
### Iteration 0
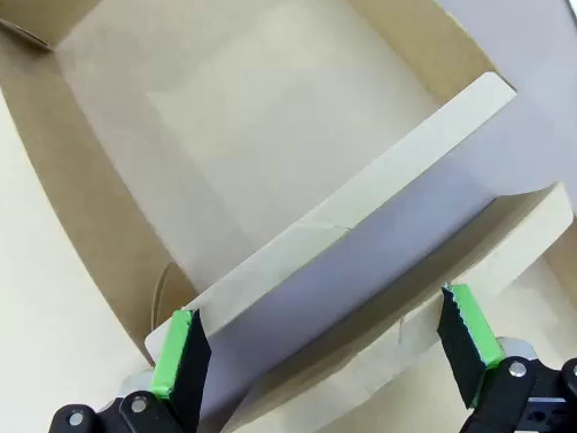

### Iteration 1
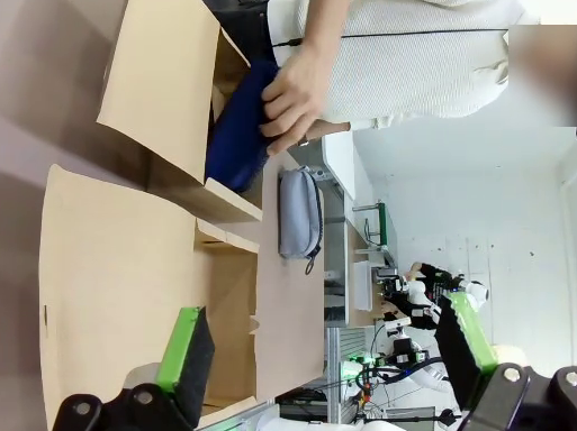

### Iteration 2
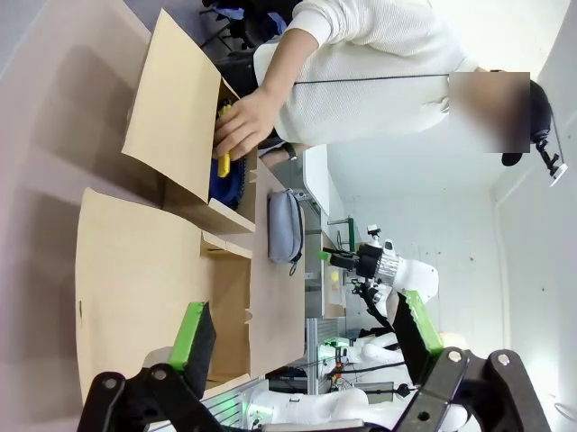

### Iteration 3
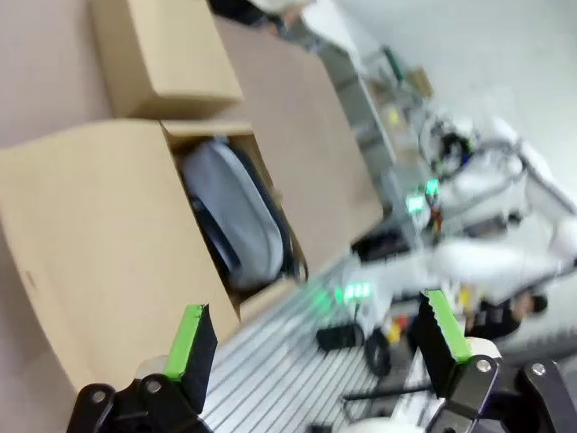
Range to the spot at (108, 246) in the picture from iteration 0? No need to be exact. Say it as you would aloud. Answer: eight inches
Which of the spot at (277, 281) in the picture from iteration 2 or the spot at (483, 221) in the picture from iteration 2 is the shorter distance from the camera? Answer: the spot at (277, 281) in the picture from iteration 2
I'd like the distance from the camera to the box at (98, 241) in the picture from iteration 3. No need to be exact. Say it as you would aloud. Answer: eleven inches
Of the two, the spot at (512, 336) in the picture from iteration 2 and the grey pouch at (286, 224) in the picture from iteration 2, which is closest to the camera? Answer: the grey pouch at (286, 224) in the picture from iteration 2
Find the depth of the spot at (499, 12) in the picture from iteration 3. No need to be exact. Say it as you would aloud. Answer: one hundred ten inches
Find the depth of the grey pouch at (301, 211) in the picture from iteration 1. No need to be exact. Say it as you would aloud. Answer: thirty-seven inches
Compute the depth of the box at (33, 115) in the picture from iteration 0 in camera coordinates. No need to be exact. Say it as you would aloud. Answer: eight inches
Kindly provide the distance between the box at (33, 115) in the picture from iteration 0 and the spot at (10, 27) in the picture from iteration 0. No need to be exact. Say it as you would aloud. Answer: three inches
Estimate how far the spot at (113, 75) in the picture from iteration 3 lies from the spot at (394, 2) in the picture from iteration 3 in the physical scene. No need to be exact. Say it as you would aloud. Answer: one hundred forty-four inches
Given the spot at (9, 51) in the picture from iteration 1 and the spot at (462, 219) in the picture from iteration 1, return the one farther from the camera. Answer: the spot at (462, 219) in the picture from iteration 1
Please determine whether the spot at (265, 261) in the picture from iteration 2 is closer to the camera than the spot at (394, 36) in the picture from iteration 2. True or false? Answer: false
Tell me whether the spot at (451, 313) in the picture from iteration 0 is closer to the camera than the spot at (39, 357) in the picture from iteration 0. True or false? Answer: true
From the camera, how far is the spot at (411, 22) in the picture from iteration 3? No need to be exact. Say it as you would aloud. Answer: one hundred twenty-eight inches
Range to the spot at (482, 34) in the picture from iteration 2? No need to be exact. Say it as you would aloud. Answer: eighty-one inches
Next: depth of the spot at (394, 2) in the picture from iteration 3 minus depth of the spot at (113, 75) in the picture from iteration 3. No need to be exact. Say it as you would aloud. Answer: one hundred eight inches
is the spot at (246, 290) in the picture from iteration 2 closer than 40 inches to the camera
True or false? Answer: true
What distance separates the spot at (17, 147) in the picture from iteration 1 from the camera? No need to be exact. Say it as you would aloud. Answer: twelve inches
